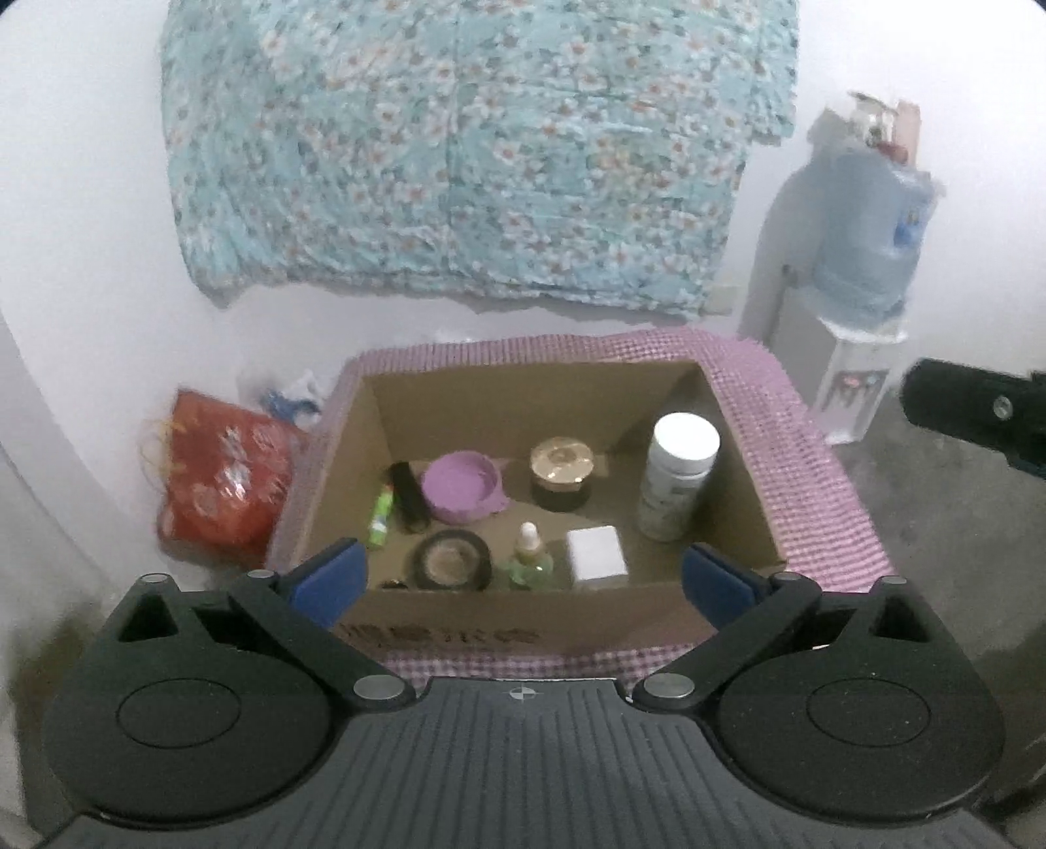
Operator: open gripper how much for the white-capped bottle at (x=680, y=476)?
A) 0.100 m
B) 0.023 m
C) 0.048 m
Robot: C
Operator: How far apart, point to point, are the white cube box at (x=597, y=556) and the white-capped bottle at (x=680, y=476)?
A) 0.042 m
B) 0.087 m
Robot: B
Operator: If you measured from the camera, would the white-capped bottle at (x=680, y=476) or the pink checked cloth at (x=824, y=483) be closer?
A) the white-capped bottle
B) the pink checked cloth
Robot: A
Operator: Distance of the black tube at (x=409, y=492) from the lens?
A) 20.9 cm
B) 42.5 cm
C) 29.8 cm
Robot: B
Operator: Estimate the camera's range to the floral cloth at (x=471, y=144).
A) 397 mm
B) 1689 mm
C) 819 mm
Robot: C
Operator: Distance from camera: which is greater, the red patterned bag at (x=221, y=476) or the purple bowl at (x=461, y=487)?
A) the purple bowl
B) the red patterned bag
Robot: B
